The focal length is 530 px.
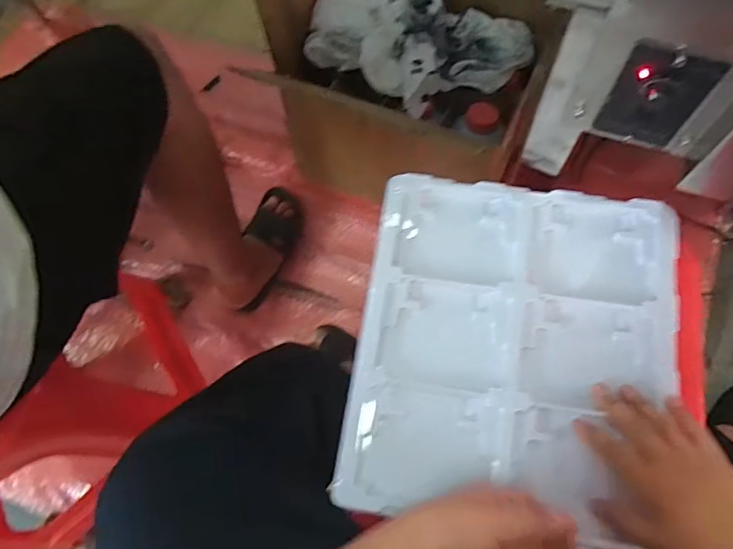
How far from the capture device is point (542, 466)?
45.5 centimetres

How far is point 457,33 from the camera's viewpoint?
87.0cm

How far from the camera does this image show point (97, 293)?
0.611 m

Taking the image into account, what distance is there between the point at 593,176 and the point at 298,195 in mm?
594

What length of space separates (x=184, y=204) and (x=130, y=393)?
0.285m

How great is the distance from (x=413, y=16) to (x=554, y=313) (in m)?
0.547

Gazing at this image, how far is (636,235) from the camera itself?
50.8 centimetres

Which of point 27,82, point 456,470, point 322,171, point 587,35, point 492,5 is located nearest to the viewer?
point 587,35

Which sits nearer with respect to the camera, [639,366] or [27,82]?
[639,366]

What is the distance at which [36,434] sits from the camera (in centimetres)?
60.2

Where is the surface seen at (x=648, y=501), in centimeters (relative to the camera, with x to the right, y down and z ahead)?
(21.7, 17.4, 40.3)

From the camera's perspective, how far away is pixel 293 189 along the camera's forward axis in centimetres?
110.2

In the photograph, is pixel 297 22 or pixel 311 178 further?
pixel 311 178

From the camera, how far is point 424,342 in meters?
0.493

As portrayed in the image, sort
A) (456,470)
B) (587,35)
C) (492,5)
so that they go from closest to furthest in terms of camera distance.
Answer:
(587,35) → (456,470) → (492,5)

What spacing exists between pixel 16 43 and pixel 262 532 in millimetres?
1732

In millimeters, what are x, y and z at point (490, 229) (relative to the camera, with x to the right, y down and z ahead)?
(127, -46, 533)

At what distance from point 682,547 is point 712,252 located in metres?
0.769

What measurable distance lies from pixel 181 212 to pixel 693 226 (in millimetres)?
929

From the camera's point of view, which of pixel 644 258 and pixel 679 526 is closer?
pixel 679 526

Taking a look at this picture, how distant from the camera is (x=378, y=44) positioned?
834 mm

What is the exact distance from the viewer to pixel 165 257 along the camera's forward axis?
1156 millimetres

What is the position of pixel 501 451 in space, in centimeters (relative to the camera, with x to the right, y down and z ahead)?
(11.8, 15.4, 46.1)
